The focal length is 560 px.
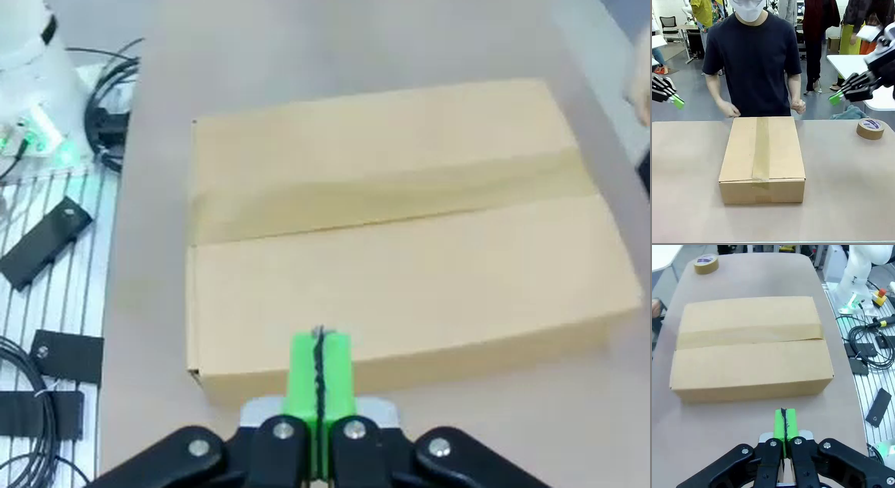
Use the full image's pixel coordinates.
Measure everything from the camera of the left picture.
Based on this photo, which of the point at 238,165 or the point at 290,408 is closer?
the point at 290,408

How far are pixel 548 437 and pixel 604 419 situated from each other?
0.06 m

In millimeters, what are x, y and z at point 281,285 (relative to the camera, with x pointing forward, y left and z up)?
(405, 32, -31)

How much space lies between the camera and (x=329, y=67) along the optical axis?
67.3 centimetres

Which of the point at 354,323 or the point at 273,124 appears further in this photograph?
the point at 273,124

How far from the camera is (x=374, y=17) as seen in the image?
2.376 ft

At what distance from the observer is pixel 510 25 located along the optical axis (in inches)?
28.01

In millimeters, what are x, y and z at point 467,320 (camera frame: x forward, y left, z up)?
(389, -103, -56)

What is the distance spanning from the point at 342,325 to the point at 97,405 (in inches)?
14.99

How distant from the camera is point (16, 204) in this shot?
2.478ft

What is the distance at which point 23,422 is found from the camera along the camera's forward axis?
0.58 meters

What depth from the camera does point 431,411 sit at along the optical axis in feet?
1.50

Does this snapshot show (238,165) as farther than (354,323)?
Yes

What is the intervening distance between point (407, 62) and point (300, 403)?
0.62 meters

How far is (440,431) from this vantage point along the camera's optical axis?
106 millimetres

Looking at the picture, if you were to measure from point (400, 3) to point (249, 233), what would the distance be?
0.49 meters

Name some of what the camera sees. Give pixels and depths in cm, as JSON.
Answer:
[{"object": "box", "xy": [405, 224], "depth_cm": 43.0}]

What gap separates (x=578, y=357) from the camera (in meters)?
0.47
